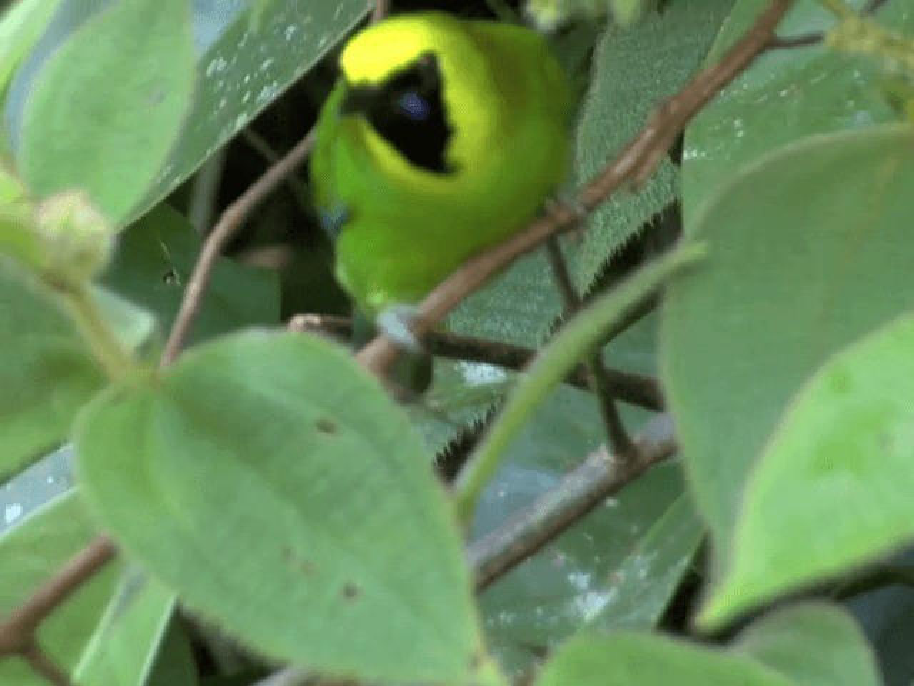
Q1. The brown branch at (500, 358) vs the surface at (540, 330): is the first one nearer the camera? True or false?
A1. True

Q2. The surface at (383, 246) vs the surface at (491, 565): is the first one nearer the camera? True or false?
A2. False

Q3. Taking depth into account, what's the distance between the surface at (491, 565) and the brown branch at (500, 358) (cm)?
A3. 5.9 centimeters

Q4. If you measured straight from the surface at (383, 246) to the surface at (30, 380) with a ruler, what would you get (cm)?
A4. 22.6 centimeters

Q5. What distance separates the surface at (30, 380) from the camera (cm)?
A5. 38.2 centimeters

